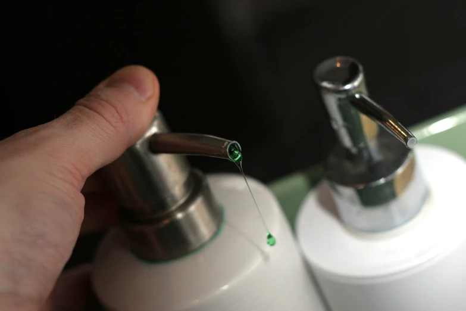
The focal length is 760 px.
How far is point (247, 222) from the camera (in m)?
0.27
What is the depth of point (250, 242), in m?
0.26
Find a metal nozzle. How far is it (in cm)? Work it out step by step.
Pixel: (368, 153)
Endpoints: (334, 58), (393, 227)
Size in pixels = √((393 - 334)² + (227 - 58)²) = 179 px
Physical size ≈ 6.3 cm
Depth = focal length · physical size / size in pixels = 760 · 6.3 / 179 = 26.7 cm
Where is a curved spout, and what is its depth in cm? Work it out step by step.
Pixel: (193, 145)
Endpoints: (149, 141), (239, 148)
Size in pixels = √((239 - 149)² + (148 - 141)²) = 90 px
Physical size ≈ 2.8 cm
Depth = focal length · physical size / size in pixels = 760 · 2.8 / 90 = 23.6 cm
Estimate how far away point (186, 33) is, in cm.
29.0
